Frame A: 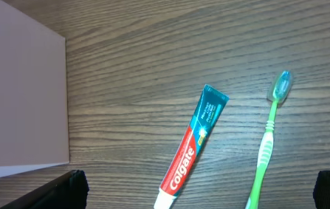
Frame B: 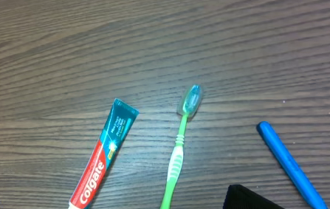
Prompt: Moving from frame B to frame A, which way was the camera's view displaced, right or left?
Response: left

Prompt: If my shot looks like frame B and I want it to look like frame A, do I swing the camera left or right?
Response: left

